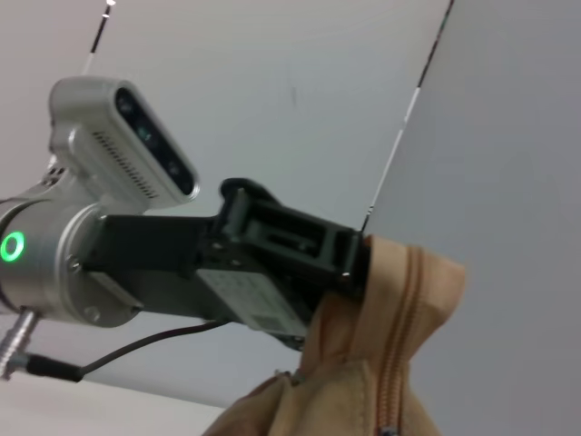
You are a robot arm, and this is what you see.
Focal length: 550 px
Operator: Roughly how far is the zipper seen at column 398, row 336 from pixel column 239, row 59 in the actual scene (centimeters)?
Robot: Approx. 57.8 centimeters
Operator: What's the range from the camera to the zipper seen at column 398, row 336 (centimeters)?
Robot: Approx. 17.3 centimeters
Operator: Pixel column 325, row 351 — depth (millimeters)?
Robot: Approx. 187 millimeters
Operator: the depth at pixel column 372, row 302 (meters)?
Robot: Approx. 0.172 meters
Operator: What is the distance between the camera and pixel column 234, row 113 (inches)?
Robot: Approx. 27.6 inches
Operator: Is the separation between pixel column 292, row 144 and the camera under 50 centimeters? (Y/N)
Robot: N
